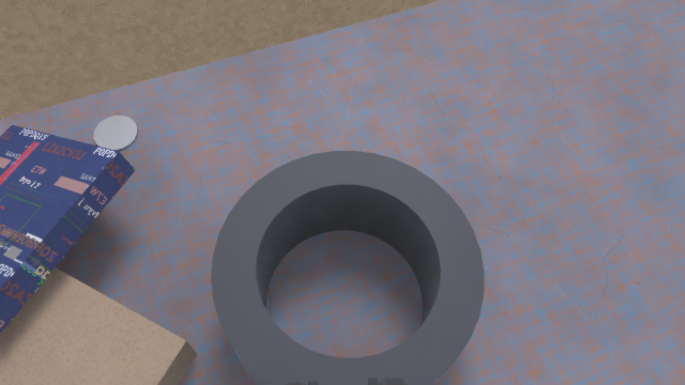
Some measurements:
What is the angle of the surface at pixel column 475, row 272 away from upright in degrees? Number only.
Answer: 90
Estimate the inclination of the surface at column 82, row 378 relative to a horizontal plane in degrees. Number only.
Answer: 0
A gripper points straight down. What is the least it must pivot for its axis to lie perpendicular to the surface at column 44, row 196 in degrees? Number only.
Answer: 23
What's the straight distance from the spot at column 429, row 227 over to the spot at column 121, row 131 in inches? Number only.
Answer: 7.3
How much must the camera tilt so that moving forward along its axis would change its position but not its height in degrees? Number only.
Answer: 61
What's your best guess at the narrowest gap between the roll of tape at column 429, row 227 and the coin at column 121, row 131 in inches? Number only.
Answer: 3.6
